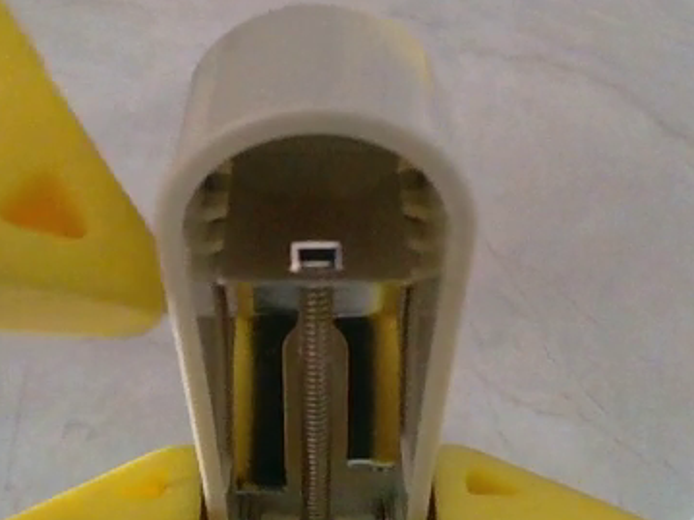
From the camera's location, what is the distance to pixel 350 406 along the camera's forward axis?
77 millimetres

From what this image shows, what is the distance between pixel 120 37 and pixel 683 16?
31.9 centimetres

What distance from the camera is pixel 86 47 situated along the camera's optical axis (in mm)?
451

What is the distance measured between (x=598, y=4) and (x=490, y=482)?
1.267 ft

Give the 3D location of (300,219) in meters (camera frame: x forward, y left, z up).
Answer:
(0.060, 0.004, 0.003)

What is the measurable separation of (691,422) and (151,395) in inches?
8.17

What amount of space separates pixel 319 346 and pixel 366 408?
0.010 metres

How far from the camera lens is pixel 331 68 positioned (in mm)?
53

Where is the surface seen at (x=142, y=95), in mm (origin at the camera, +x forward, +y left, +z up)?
(420, 117, 93)

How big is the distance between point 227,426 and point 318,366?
0.011 metres

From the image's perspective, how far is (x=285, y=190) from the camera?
6.0cm

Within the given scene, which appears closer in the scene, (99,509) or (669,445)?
(99,509)

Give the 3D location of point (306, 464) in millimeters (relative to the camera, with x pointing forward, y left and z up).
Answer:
(78, 4, -21)

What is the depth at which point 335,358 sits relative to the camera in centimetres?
7.3

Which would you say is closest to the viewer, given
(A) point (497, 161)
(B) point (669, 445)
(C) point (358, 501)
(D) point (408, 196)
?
(D) point (408, 196)

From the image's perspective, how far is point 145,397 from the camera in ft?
1.041

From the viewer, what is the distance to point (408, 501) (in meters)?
0.077

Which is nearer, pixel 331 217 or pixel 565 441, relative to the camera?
pixel 331 217

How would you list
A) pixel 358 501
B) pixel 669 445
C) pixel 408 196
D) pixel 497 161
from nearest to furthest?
1. pixel 408 196
2. pixel 358 501
3. pixel 669 445
4. pixel 497 161

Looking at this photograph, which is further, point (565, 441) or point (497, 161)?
point (497, 161)

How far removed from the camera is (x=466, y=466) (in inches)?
3.39

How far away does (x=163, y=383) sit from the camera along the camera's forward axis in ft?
1.049
